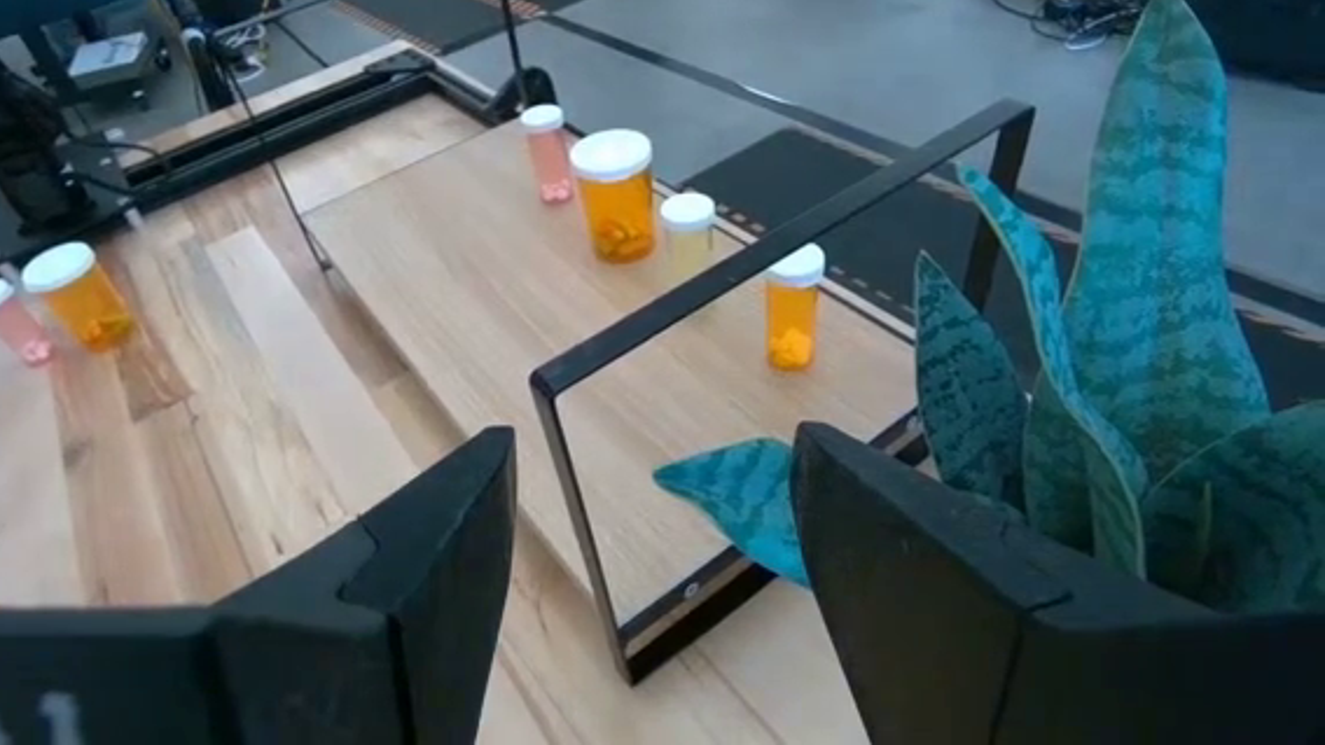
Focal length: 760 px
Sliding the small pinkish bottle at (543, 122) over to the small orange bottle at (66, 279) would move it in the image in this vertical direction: down.
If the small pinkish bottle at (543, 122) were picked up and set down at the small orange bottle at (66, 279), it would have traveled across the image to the left.
